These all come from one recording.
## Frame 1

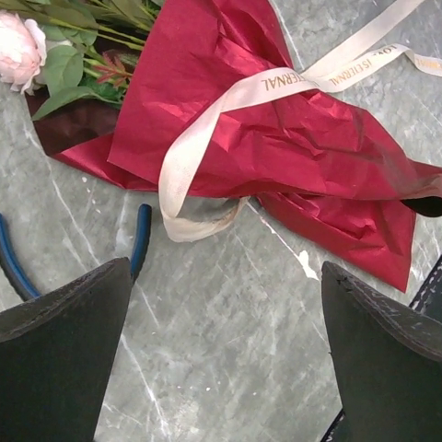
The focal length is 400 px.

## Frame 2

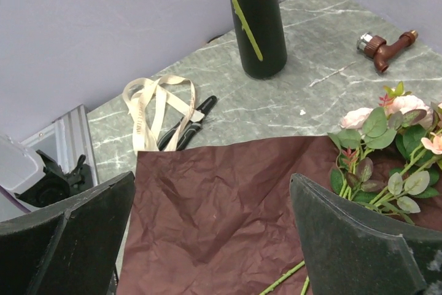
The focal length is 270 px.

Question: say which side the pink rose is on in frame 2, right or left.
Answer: right

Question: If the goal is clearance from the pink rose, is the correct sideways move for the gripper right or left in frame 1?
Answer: right

